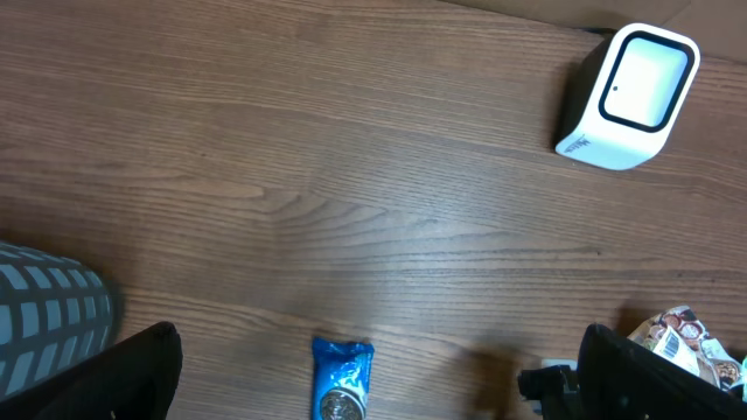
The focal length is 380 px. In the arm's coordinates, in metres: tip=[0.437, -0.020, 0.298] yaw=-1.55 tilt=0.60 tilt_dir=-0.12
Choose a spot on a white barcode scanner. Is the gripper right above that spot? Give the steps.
White barcode scanner: pixel (626, 95)
Where the gripper would land: (345, 283)
Gap right in the image ~ 0.267 m
Gap up in the image ~ 0.184 m
Image right, in the arm's axes = (cos(yaw), sin(yaw)) = (cos(-1.55), sin(-1.55)) = (0.021, -1.000)
Image up, in the arm's axes = (-sin(yaw), cos(yaw)) = (1.000, 0.021)
Move = gap right * image right + gap up * image up = 0.267 * (0.021, -1.000) + 0.184 * (1.000, 0.021) = (0.190, -0.263) m
Target = tip + move = (0.437, -0.020) + (0.190, -0.263) = (0.627, -0.283) m
Distance to move = sqrt(0.190**2 + (-0.263)**2) = 0.324 m
Lined up (within 0.02 m)? 0.324 >= 0.02, so no
